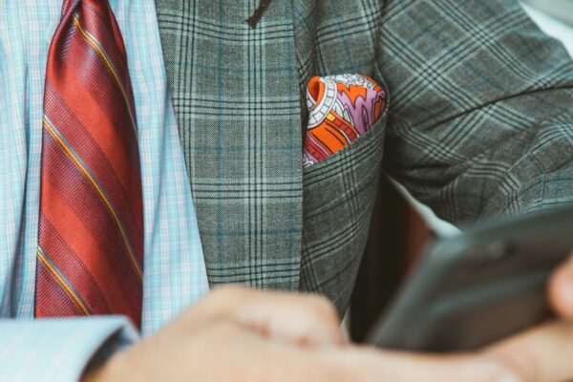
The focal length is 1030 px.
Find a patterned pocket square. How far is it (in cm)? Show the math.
Position in the image: (339, 113)
Edge pixels: (304, 165), (369, 77)
Size in the image = √((369 − 304)² + (165 − 77)²) = 109 px
Real size ≈ 8.5 cm
Distance = focal length × real size ÷ size in the image = 1030 × 8.5 ÷ 109 = 80.3 cm
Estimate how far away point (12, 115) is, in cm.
72.6
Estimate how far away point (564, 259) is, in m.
0.461
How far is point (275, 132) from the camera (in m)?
0.769
